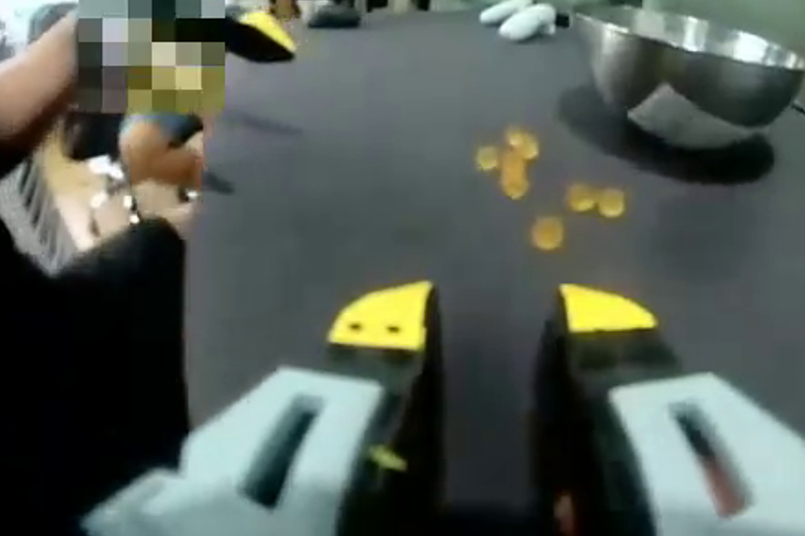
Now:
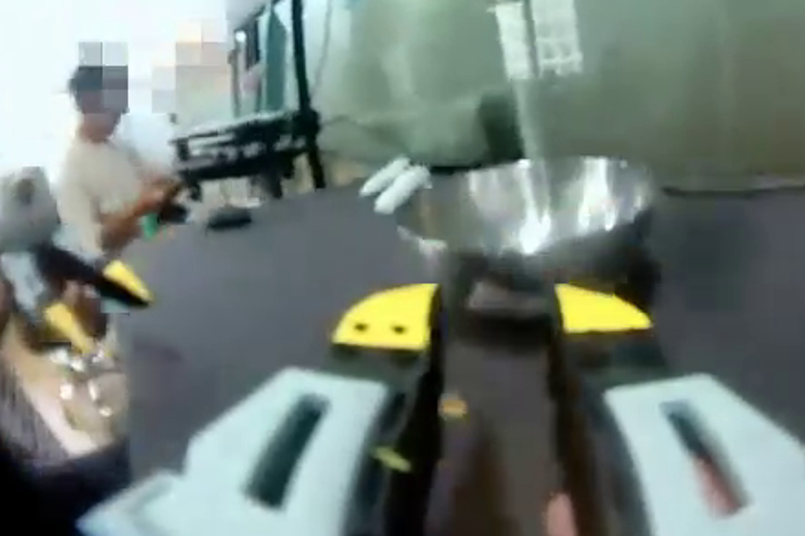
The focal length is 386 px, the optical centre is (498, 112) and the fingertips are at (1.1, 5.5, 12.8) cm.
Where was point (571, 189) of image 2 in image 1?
[720, 50]
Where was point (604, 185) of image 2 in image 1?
[750, 56]
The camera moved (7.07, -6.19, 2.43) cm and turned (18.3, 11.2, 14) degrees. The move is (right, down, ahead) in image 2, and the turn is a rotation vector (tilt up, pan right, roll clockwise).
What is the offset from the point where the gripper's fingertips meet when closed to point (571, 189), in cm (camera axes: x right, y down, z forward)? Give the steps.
In image 1: (720, 50)
Lens distortion: too large to triangulate
Depth by eye: about 34.7 cm
Right of the camera: about 6.8 cm
Down from the camera: about 7.1 cm
From the fingertips = (right, down, depth) - fingertips = (6.8, 7.1, 34.7) - (1.1, 5.5, 12.8) = (5.7, 1.6, 21.9) cm
Is that point where the fingertips would close? no
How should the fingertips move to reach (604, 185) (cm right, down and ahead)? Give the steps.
In image 1: (750, 56)
Lens distortion: too large to triangulate
Depth by eye: about 32.8 cm
Right of the camera: about 9.4 cm
Down from the camera: about 6.5 cm
From the fingertips = (right, down, depth) - fingertips = (9.4, 6.5, 32.8) - (1.1, 5.5, 12.8) = (8.3, 1.0, 20.0) cm
Is that point where the fingertips would close? no
